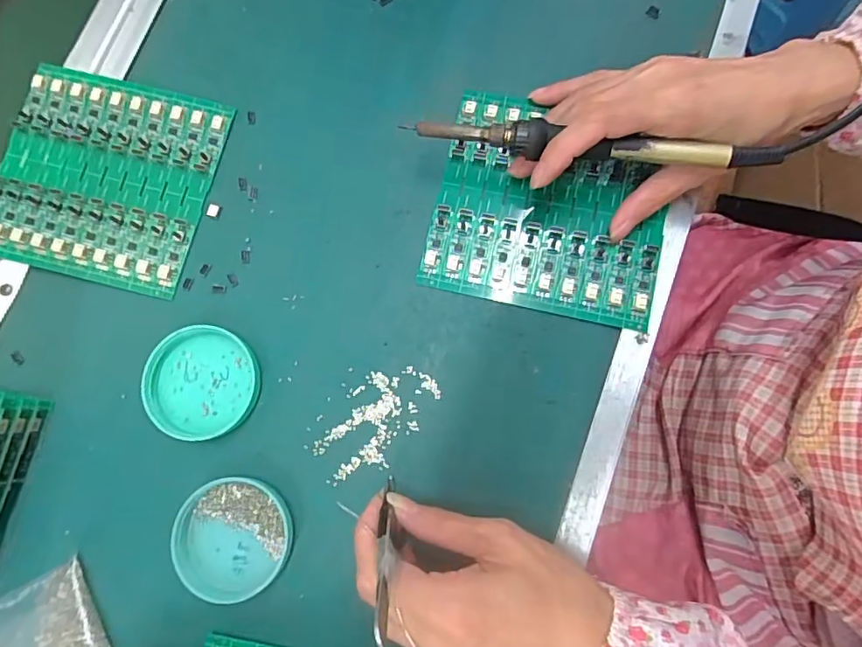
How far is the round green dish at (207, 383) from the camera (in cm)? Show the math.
Edges: (140, 383), (260, 383)
Actual span ≈ 7.2 cm
Span in pixels = 260 - 140 = 120 px
Focal length ≈ 540 px
Depth = focal length * actual span / span in pixels = 540 * 7.2 / 120 = 32.4 cm
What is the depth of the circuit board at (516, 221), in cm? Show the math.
Edges: (440, 184), (662, 235)
Actual span ≈ 14.1 cm
Span in pixels = sqrt((662 - 440)^2 + (235 - 184)^2) = 228 px
Depth = focal length * actual span / span in pixels = 540 * 14.1 / 228 = 33.4 cm
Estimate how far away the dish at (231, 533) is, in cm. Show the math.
Edges: (231, 476), (231, 604)
Actual span ≈ 7.2 cm
Span in pixels = 604 - 476 = 128 px
Depth = focal length * actual span / span in pixels = 540 * 7.2 / 128 = 30.4 cm
